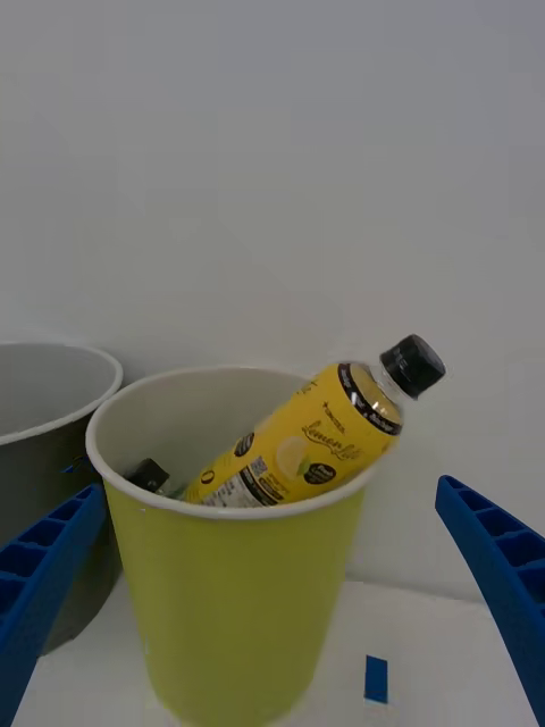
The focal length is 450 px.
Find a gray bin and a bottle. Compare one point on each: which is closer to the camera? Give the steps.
Gray bin: pixel (45, 404), depth ≈ 44.1 cm
Bottle: pixel (341, 423), depth ≈ 24.7 cm
Comparison: 24.7 < 44.1
Closer to the camera: bottle
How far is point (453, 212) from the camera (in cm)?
33.3
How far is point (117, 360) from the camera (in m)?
0.435
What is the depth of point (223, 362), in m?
0.412
